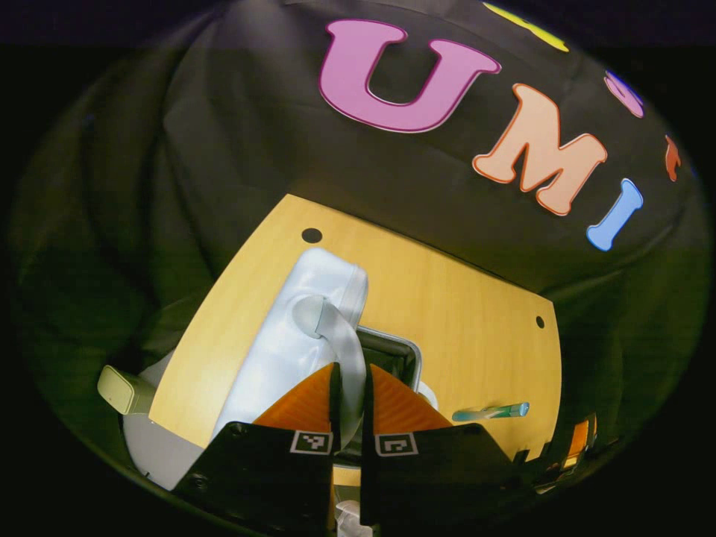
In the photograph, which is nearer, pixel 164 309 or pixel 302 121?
pixel 302 121

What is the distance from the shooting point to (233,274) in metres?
0.337

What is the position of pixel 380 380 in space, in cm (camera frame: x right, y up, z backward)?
(1.2, -6.9, -11.7)

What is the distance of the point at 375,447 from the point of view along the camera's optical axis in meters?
0.060

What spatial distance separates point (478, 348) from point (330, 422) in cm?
40.3

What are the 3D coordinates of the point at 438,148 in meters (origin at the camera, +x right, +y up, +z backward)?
(0.111, 0.188, -0.277)

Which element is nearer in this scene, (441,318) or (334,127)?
(334,127)

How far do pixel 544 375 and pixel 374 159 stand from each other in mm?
637

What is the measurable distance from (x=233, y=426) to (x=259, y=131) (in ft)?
1.494

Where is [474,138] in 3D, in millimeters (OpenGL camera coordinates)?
(150, 191, -238)

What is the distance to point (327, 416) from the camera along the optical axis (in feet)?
0.266

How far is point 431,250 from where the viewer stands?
0.514m

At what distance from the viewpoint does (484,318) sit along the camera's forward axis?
0.436m

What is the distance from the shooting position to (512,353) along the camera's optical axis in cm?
39.8

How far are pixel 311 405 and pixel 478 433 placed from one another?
2.83 inches

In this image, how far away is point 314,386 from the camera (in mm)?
107

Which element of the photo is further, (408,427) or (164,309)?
(164,309)

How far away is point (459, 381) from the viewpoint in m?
0.336

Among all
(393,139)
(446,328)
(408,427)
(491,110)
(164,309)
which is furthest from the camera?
(164,309)

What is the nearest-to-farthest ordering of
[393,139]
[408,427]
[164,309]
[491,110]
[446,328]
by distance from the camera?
[408,427] → [491,110] → [393,139] → [446,328] → [164,309]

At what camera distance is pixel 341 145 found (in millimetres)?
329

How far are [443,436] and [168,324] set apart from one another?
3.262 feet

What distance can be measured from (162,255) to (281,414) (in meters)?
0.769
